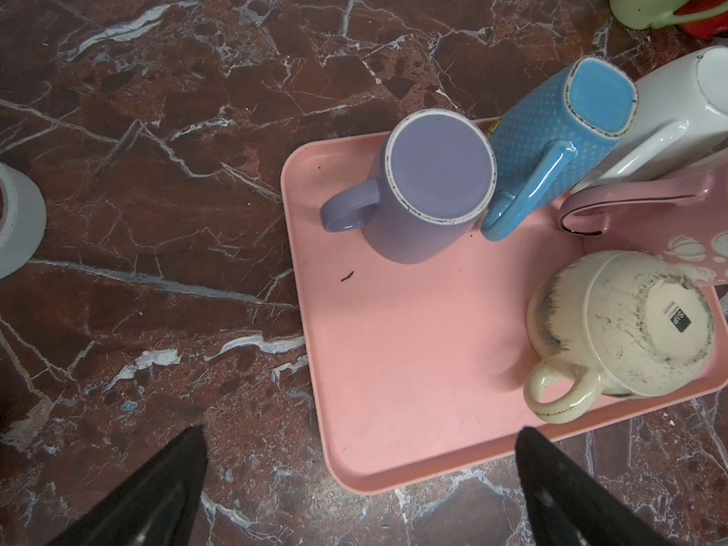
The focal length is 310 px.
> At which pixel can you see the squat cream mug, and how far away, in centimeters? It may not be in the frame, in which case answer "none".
(624, 326), 19.2 cm
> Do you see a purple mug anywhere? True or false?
true
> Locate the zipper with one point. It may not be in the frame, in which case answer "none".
none
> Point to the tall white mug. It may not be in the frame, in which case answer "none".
(686, 104)
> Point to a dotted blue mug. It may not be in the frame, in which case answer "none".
(558, 123)
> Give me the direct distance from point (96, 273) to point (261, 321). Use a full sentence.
Going straight from point (96, 273) to point (261, 321) covers 13.5 cm.
